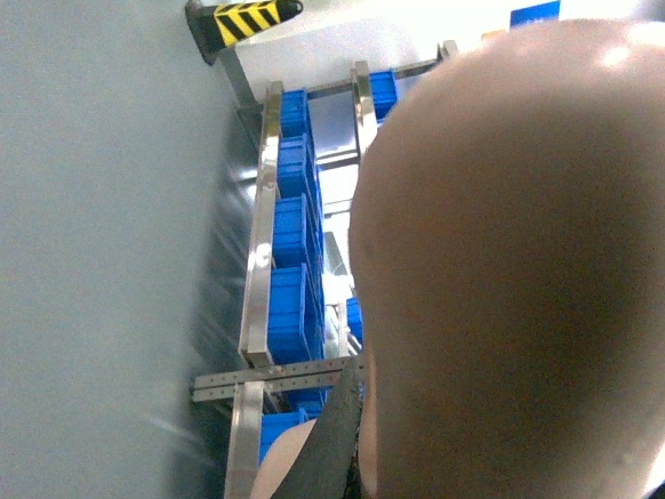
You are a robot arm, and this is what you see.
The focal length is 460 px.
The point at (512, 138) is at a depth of 47 millimetres.
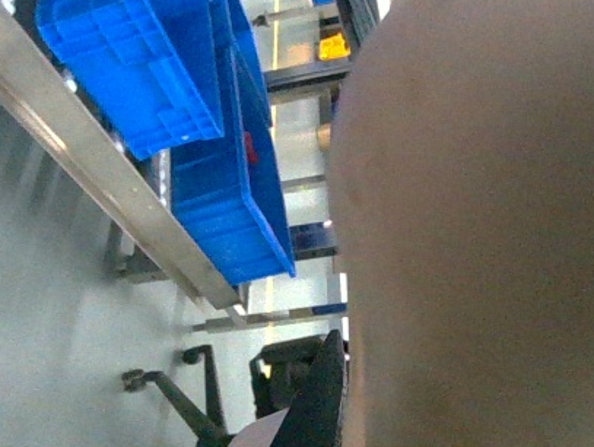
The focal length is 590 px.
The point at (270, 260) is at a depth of 1319 millimetres.
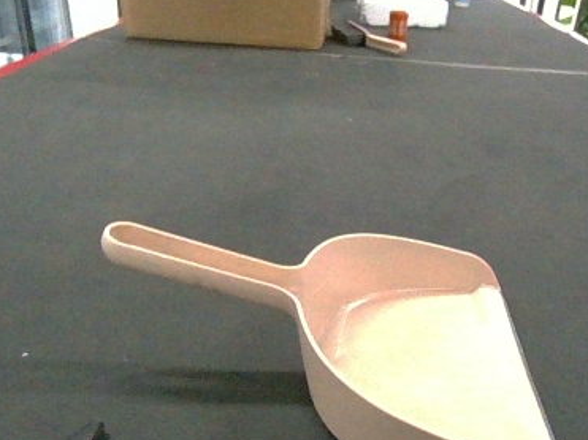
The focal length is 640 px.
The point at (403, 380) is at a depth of 404 millimetres.
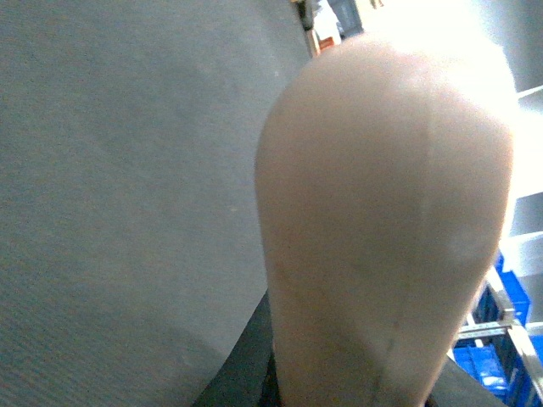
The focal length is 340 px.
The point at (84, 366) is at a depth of 162 millimetres.
